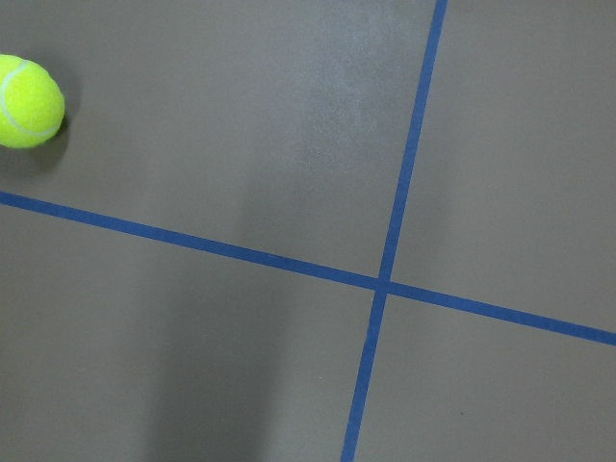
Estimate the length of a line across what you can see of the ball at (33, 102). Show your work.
Real size ≈ 6.3 cm
Edge pixels: (33, 62), (33, 147)
Size in pixels = 147 − 62 = 85 px
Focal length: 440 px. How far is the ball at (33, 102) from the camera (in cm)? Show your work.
Distance from the camera = focal length × real size / size in pixels = 440 × 6.3 / 85 = 32.6 cm
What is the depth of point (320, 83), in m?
0.389
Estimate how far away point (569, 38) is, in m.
0.402
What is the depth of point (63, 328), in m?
0.353
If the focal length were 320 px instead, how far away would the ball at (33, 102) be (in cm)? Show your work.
Distance from the camera = focal length × real size / size in pixels = 320 × 6.3 / 85 = 23.7 cm
